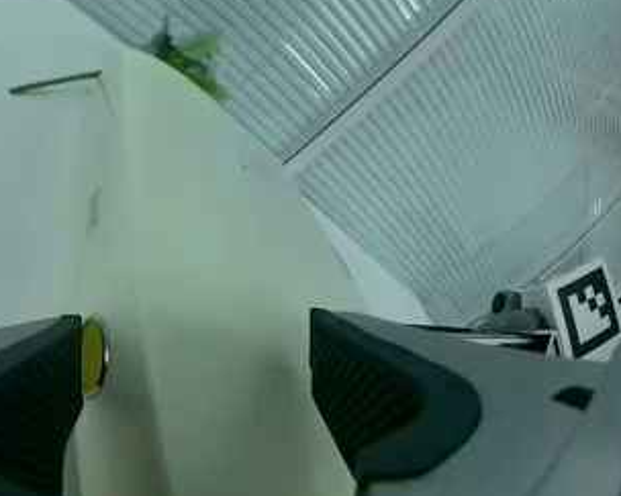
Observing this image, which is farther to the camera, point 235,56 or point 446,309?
point 446,309

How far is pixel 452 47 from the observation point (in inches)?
20.76

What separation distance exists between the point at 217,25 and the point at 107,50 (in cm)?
19.2

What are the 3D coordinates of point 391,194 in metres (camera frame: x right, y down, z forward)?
(0.177, -0.109, 0.698)

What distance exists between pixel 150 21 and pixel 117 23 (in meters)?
0.06

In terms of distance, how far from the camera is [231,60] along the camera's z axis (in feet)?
1.41

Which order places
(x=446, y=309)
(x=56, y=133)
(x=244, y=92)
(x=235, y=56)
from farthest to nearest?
(x=446, y=309) → (x=244, y=92) → (x=235, y=56) → (x=56, y=133)

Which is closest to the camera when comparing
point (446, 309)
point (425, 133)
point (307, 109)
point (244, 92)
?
point (244, 92)

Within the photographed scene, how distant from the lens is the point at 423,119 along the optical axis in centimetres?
60.3

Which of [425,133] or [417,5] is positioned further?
[425,133]

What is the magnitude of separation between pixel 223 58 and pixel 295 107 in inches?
6.22

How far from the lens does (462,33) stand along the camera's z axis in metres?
0.52

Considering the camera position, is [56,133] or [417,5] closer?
[56,133]

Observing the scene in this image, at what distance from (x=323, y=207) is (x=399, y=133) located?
0.21 m

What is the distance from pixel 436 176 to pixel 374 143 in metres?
0.19

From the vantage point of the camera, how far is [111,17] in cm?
31.3

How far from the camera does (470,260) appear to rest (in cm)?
96.3

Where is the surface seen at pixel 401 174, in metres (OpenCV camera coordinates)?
(0.195, -0.146, 0.669)

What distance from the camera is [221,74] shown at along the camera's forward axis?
442mm

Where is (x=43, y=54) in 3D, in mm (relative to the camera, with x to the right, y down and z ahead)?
(-233, -171, 169)

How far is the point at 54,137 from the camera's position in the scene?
0.15m

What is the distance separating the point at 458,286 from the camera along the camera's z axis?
40.70 inches

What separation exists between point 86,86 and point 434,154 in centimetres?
65.7
